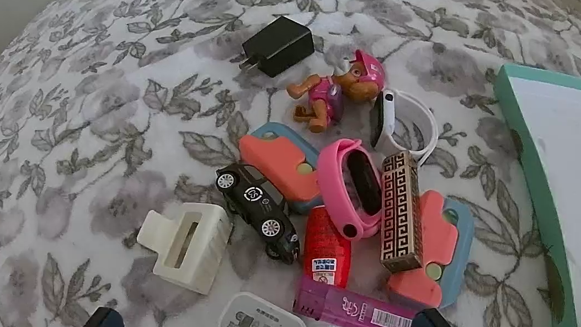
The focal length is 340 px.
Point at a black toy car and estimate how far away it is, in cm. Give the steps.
Location: (249, 196)
Endpoints: (225, 167), (299, 253)
Apparent size = √((299 - 225)² + (253 - 167)²) = 113 px
Real size ≈ 7.0 cm
Depth = focal length × real size / apparent size = 340 × 7.0 / 113 = 21.1 cm
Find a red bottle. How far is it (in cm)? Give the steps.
Location: (326, 259)
Endpoints: (304, 243), (351, 249)
Apparent size = √((351 - 304)² + (249 - 243)²) = 47 px
Real size ≈ 2.7 cm
Depth = focal length × real size / apparent size = 340 × 2.7 / 47 = 19.5 cm
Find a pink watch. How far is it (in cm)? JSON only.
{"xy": [347, 211], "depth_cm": 18.0}
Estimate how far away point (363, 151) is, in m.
0.212
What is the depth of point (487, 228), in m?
0.194
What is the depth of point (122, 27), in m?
0.391
